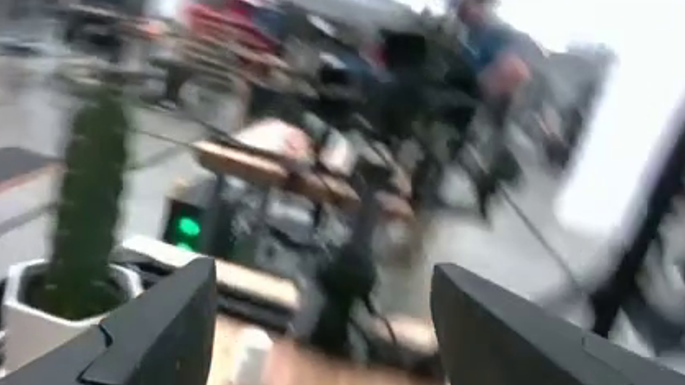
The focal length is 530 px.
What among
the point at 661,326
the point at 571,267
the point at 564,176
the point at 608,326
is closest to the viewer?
the point at 608,326

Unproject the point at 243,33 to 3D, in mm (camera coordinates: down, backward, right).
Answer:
(-1501, -4948, -946)

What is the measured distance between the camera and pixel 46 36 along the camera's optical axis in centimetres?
505.3

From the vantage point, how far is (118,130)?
19.26 inches

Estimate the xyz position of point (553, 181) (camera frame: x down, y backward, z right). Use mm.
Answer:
(-101, -4945, 1852)

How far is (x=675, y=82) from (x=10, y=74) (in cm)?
598.9

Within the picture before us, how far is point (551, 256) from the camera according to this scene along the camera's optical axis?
175.96 inches

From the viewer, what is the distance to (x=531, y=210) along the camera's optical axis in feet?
16.539

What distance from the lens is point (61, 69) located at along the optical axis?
16.962 ft

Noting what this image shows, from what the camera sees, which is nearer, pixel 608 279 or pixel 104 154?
pixel 104 154

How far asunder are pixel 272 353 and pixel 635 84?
4708 mm

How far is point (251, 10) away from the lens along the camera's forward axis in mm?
4832

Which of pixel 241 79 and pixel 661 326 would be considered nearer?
pixel 661 326

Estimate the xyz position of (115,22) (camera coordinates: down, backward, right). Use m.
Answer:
(-1.704, -5.079, -2.269)

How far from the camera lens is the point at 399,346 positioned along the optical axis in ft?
2.848

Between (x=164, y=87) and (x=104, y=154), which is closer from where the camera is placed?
(x=104, y=154)

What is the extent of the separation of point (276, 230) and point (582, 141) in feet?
10.488

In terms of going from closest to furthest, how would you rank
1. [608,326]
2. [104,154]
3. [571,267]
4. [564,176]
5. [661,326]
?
[104,154], [608,326], [661,326], [571,267], [564,176]

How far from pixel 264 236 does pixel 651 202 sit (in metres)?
2.174

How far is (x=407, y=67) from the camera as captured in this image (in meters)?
0.627

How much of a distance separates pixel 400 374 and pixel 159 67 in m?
5.020

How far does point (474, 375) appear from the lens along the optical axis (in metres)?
0.091

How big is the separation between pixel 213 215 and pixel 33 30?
13.970ft
